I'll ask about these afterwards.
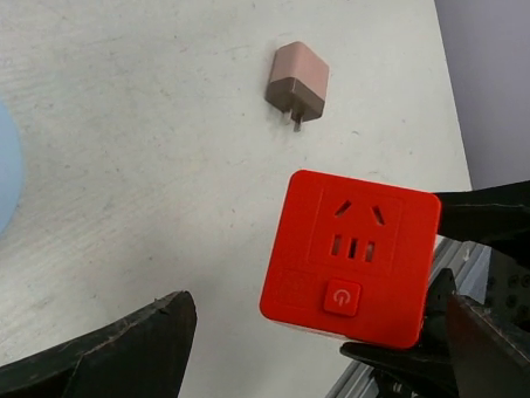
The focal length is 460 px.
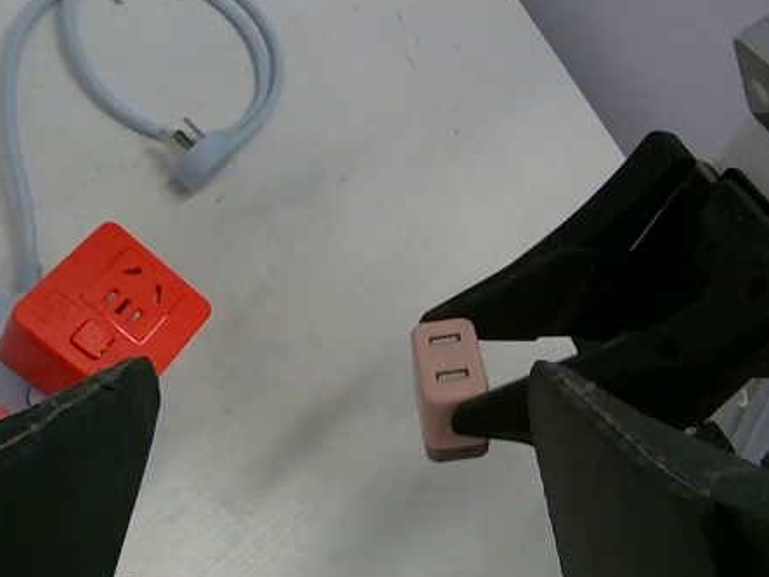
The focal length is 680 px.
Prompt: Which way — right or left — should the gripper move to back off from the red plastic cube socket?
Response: right

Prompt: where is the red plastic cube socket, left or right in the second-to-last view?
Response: right

